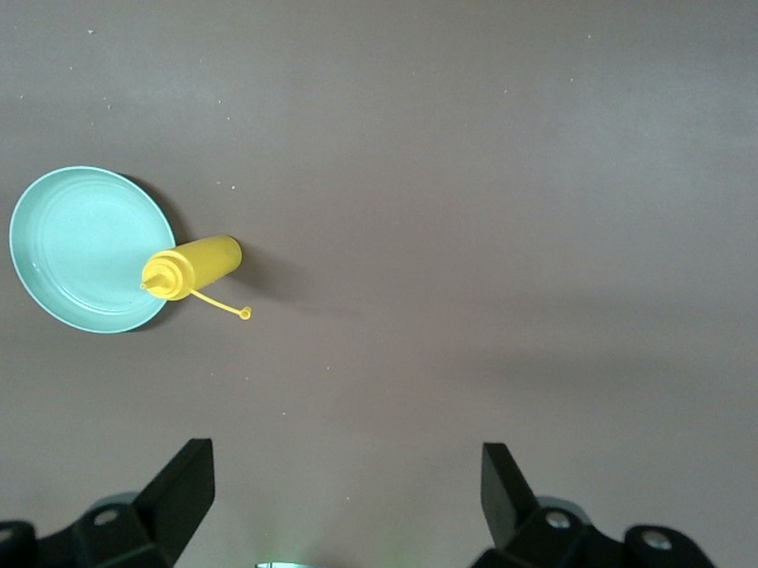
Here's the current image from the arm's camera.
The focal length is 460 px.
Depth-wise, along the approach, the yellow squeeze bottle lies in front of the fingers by 10.0 inches.
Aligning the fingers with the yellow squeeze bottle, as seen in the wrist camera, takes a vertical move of 1.7 inches up.
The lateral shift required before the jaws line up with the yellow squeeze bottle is 6.8 inches to the left.
